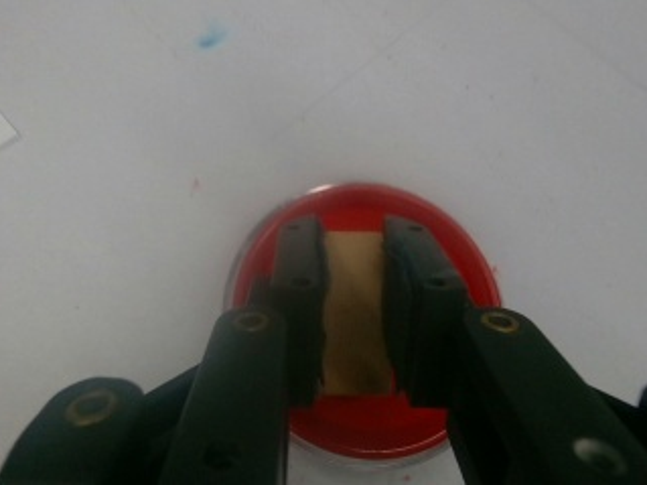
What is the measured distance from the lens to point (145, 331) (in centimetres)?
12.5

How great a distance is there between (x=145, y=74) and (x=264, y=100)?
0.140 feet

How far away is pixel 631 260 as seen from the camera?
0.511 feet

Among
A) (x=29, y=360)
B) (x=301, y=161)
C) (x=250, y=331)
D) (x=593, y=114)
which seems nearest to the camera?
(x=250, y=331)

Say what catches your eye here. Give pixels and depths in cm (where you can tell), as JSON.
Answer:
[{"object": "red dish", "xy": [467, 266]}, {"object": "flat tan block", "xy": [353, 311], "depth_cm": 9.6}]

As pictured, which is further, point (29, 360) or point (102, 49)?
point (102, 49)

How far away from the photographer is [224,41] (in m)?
0.161

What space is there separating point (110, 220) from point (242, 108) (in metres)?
0.058

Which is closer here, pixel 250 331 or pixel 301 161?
pixel 250 331

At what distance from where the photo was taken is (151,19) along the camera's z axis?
159mm

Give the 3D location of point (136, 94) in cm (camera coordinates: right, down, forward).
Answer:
(-6.4, -5.1, 14.9)

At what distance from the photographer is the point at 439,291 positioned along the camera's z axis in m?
0.076

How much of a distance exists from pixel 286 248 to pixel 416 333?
31 millimetres

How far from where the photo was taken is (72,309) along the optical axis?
0.405ft

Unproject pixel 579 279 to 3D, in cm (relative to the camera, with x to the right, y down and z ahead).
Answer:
(8.6, 1.2, 15.1)

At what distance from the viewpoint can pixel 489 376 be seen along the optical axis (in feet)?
0.206

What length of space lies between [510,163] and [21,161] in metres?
0.165

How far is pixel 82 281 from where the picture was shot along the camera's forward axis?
4.98 inches
